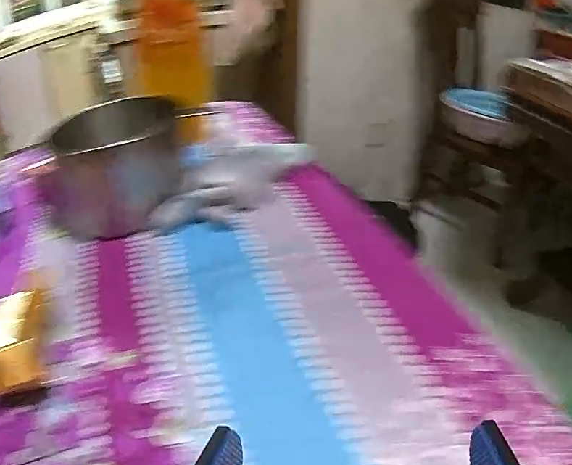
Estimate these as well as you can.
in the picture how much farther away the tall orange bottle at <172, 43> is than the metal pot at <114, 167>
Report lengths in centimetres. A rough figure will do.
Around 12 cm deeper.
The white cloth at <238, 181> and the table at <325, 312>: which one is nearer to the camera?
The nearer one is the table.
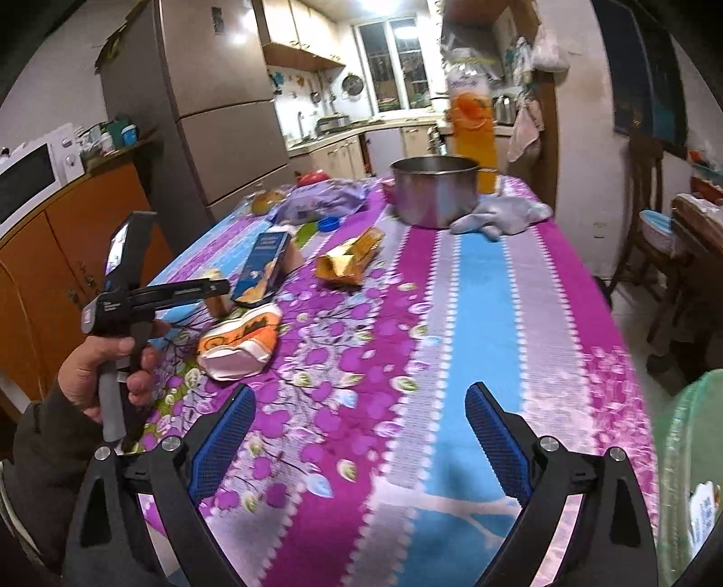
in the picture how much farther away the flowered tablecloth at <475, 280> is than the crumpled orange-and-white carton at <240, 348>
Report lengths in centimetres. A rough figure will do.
Around 7 cm deeper.
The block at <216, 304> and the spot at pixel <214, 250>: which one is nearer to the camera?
The nearer one is the block at <216, 304>.
